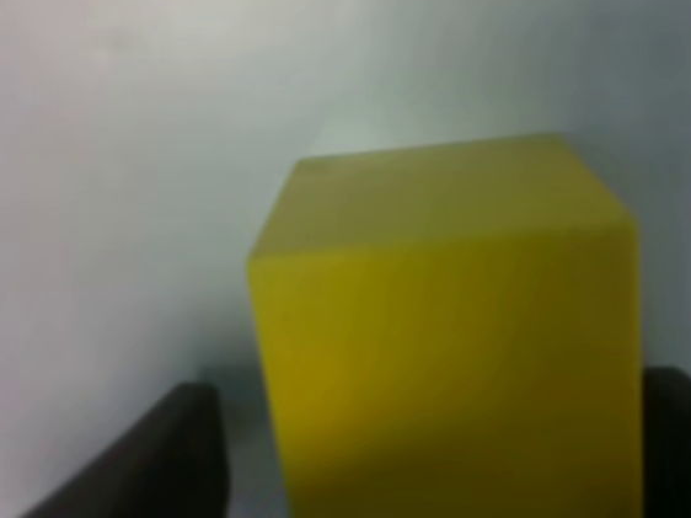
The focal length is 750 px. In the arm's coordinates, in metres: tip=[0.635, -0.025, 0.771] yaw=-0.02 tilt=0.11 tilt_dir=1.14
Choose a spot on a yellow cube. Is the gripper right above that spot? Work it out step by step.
Yellow cube: at (444, 290)
Where the gripper would land: (411, 410)
Error right in the picture ≈ 0.000 m
Error up in the picture ≈ 0.032 m
Picture right, in the arm's axes = (cos(yaw), sin(yaw)) = (cos(-0.02), sin(-0.02)) = (1.000, -0.020)
Picture up, in the arm's axes = (-sin(yaw), cos(yaw)) = (0.020, 1.000)
Move = error right × picture right + error up × picture up = 0.000 × (1.000, -0.020) + 0.032 × (0.020, 1.000) = (0.001, 0.032) m
New position = tip + move = (0.635, -0.025) + (0.001, 0.032) = (0.636, 0.007) m
Length of the move = √(0.001² + 0.032²) = 0.032 m
Lined up (within 0.02 m)? 0.032 ≥ 0.02, so no
